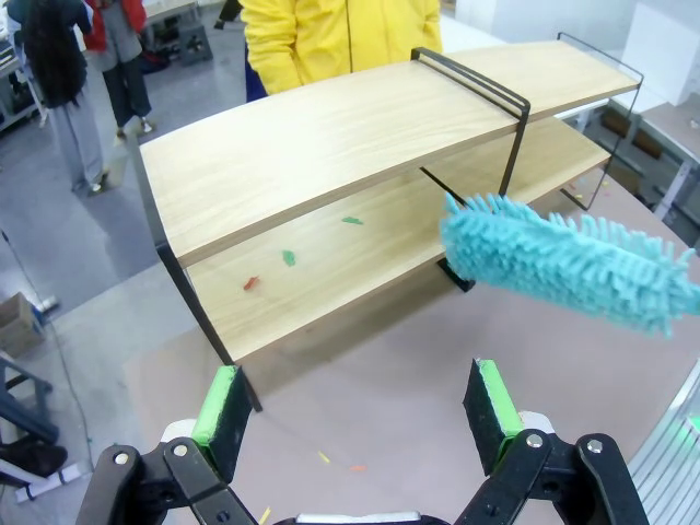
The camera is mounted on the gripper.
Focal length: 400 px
From where the picture was taken, the shelves at 329,143 is about 37.8 cm away.
The camera is separated from the spot at pixel 104,433 by 130.0 cm.
Measured from the camera, the spot at pixel 275,41 is 67.0 cm away.
Measured from the camera, the spot at pixel 345,291 is 49.2 cm away.
